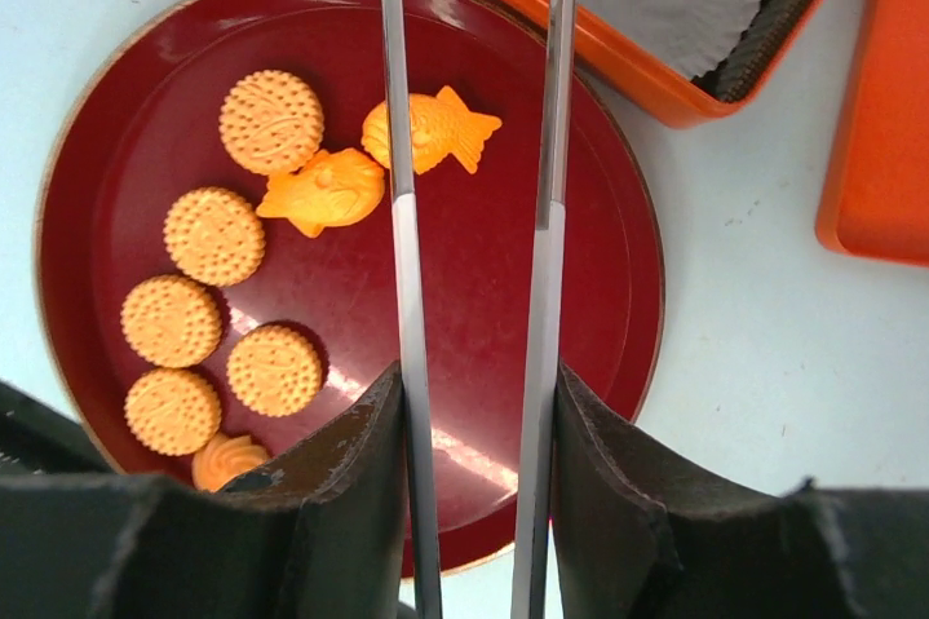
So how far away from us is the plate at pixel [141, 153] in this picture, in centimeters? 27.1 centimeters
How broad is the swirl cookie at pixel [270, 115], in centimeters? 4.9 centimeters
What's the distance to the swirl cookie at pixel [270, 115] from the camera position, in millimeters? 256 millimeters
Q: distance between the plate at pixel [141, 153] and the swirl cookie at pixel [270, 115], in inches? 2.9 inches
